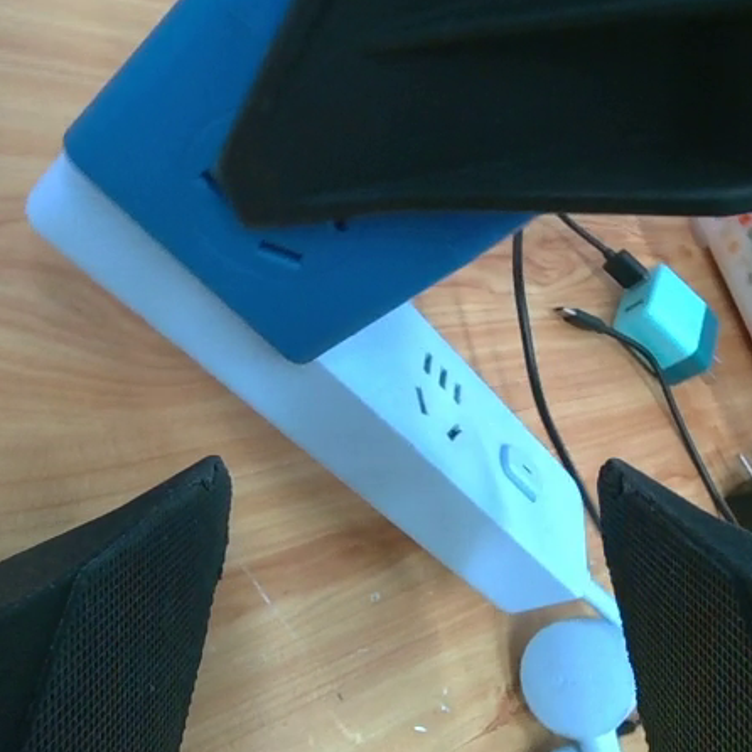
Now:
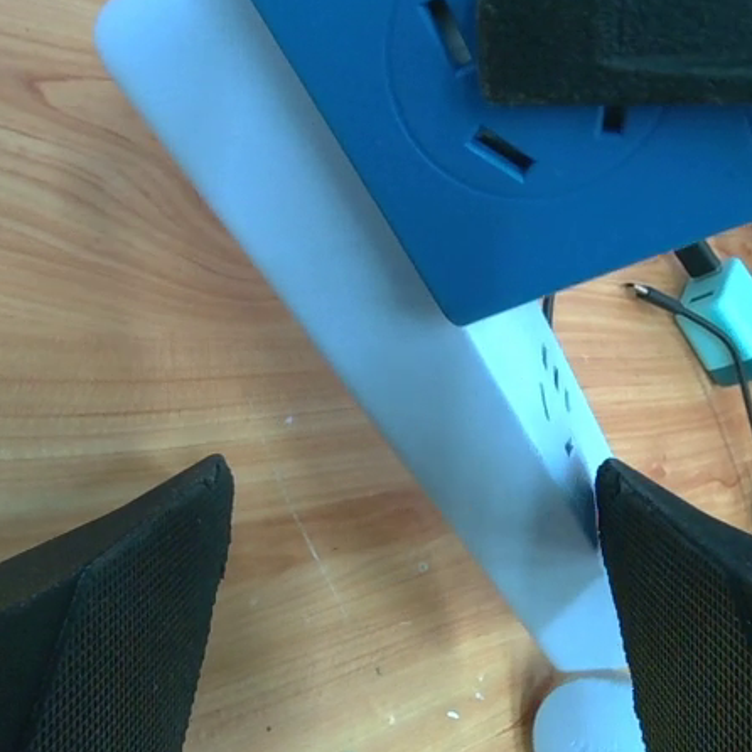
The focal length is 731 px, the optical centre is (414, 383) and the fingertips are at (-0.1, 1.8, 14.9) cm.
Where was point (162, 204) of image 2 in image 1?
[92, 316]
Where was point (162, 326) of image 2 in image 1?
[105, 420]
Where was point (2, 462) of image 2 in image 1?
out of view
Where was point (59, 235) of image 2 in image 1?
[4, 358]
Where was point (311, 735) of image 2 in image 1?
out of view
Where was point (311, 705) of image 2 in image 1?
[276, 735]
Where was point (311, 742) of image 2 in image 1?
out of view
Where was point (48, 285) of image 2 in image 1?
out of view
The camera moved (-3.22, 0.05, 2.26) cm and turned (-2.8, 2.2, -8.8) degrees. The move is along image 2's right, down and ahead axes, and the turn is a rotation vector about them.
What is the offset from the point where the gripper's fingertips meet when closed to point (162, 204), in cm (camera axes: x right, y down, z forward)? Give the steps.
Match in image 1: (92, 316)
Lens distortion: small
Corrected for the turn = (92, 316) rotated by (2.8, -2.2, 8.8) degrees = (73, 226)
Disparity in x = 73 - 162 = -89 px
Pixels from centre = 73 - 414 = -341 px
Depth = (focal length * move right - pixels from centre * move ahead) / disparity = (731 * (-3.22) - (-341) * 2.26) / (-89) = (-2353.82 - (-770.66)) / (-89) = -1583.16 / (-89) = 17.8 cm
Right of the camera = (x - centre x) * depth / focal length = (162 - 414) * 17.8 / 731 = -6.1 cm
Down from the camera = (y - centre y) * depth / focal length = (204 - 383) * 17.8 / 731 = -4.4 cm
Offset = (right, down, depth) - fingertips = (-6.1, -4.4, 17.8) - (-0.1, 1.8, 14.9) = (-6.0, -6.2, 2.9) cm
Between the fingers? no
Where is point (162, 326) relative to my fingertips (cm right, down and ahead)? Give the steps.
Match in image 1: (105, 420)
Lens distortion: small
Corrected for the turn = (105, 420) rotated by (2.8, -2.2, 8.8) degrees = (72, 334)
Disparity in x = 72 - 162 = -90 px
Pixels from centre = 72 - 414 = -342 px
Depth = (focal length * move right - pixels from centre * move ahead) / disparity = (731 * (-3.22) - (-342) * 2.26) / (-90) = (-2353.82 - (-772.92)) / (-90) = -1580.9 / (-90) = 17.6 cm
Right of the camera = (x - centre x) * depth / focal length = (162 - 414) * 17.6 / 731 = -6.1 cm
Down from the camera = (y - centre y) * depth / focal length = (326 - 383) * 17.6 / 731 = -1.4 cm
Offset = (right, down, depth) - fingertips = (-6.1, -1.4, 17.6) - (-0.1, 1.8, 14.9) = (-6.0, -3.2, 2.7) cm
Between the fingers? no
